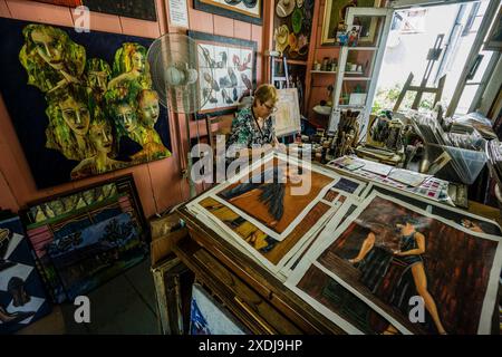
farthest of the spot at pixel (418, 298) and the electric fan at (182, 80):
electric fan at (182, 80)
nearest pick (the spot at pixel (451, 234), the spot at pixel (369, 306)):
spot at pixel (369, 306)
sensor-to-wooden work desk distance (mm):
727
